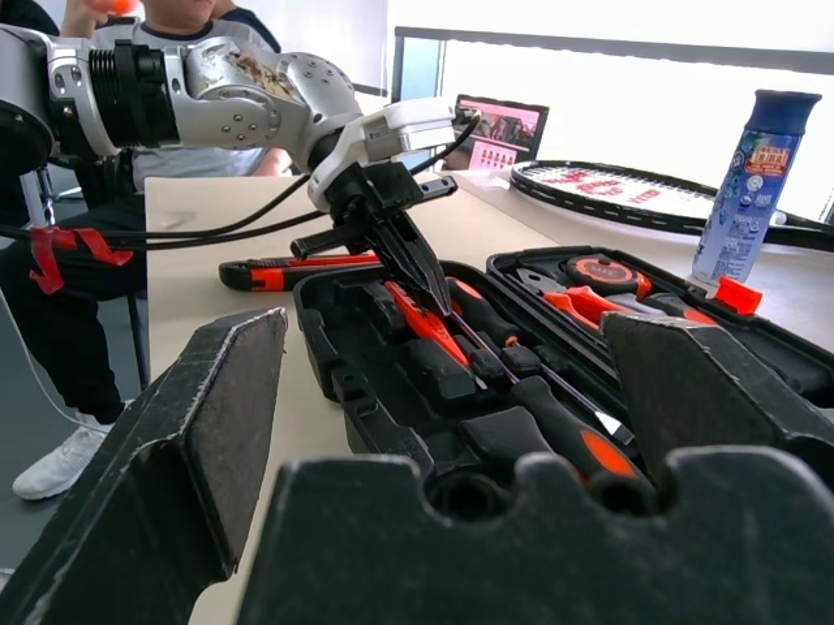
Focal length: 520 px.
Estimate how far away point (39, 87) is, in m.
0.285
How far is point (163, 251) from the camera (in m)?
0.423
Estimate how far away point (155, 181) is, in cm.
60.7
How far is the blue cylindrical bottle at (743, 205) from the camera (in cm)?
39.1
